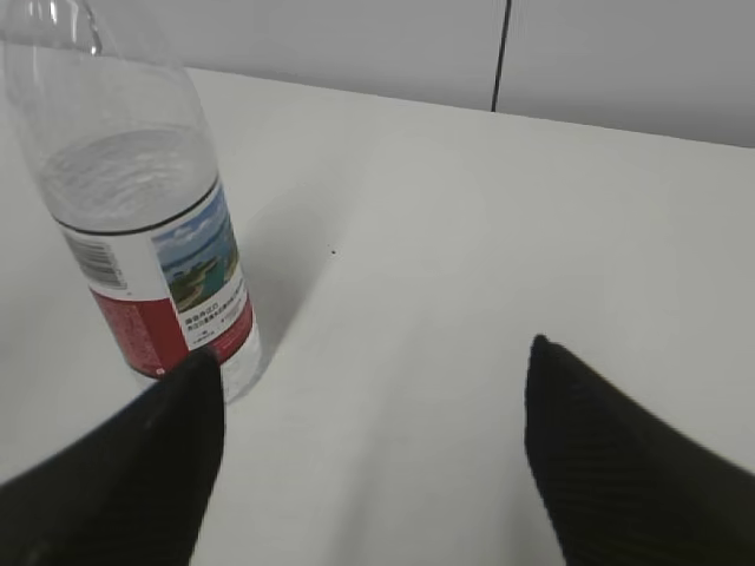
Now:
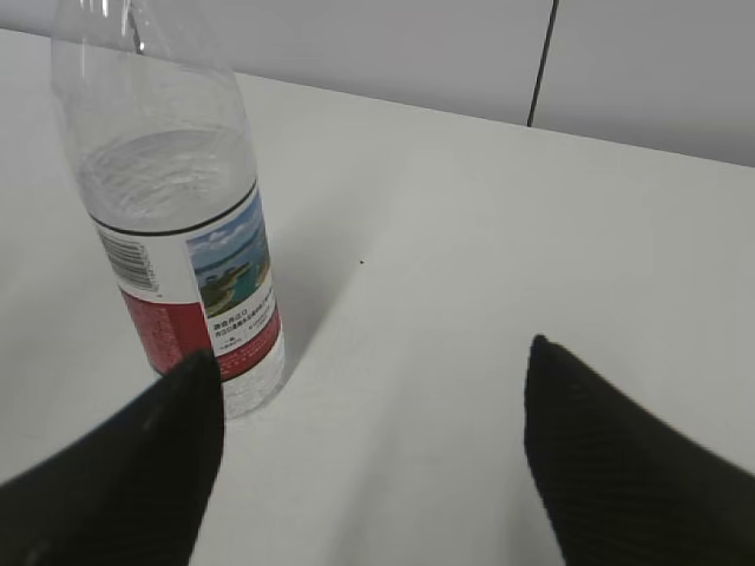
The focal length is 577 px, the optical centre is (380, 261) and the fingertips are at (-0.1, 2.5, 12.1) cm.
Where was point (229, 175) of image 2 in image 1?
[191, 171]
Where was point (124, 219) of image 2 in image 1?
[88, 220]
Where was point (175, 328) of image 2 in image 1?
[147, 324]
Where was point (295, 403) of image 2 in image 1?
[275, 393]
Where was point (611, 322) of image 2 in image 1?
[589, 305]
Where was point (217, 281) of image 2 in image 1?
[185, 276]
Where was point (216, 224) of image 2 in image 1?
[180, 220]
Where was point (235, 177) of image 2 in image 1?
[197, 173]
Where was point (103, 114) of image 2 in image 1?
[60, 119]
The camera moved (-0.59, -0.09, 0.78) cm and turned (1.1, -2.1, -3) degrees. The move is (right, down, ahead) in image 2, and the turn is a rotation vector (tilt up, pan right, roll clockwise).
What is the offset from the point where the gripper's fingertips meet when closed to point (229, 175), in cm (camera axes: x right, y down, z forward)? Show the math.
Same point in image 1: (191, 171)
Lens distortion: small
With the camera's turn undone = (191, 171) rotated by (-1.1, 2.1, 3) degrees = (219, 174)
Parallax in x = 219 - 229 = -10 px
Pixels from centre = 219 - 380 = -161 px
Depth = (focal length · move right - pixels from centre · move ahead) / parallax = (577 · (-0.59) - (-161) · 0.78) / (-10) = (-340.43 - (-125.58)) / (-10) = -214.85 / (-10) = 21.5 cm
Right of the camera = (x - centre x) · depth / focal length = (229 - 380) · 21.5 / 577 = -5.6 cm
Down from the camera = (y - centre y) · depth / focal length = (175 - 261) · 21.5 / 577 = -3.2 cm
From the fingertips = (right, down, depth) - fingertips = (-5.6, -3.2, 21.5) - (-0.1, 2.5, 12.1) = (-5.5, -5.7, 9.4) cm
Between the fingers? no
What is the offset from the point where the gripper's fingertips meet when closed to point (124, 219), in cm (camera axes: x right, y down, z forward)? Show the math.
Same point in image 1: (88, 220)
Lens distortion: small
With the camera's turn undone = (88, 220) rotated by (-1.1, 2.1, 3) degrees = (117, 217)
Parallax in x = 117 - 124 = -7 px, too small to triangulate
Estimated depth ≈ 20.6 cm
Right of the camera = (x - centre x) · depth / focal length = (124 - 380) · 20.6 / 577 = -9.1 cm
Down from the camera = (y - centre y) · depth / focal length = (219 - 261) · 20.6 / 577 = -1.5 cm
From the fingertips = (right, down, depth) - fingertips = (-9.1, -1.5, 20.6) - (-0.1, 2.5, 12.1) = (-9.0, -4.0, 8.5) cm
Between the fingers? no
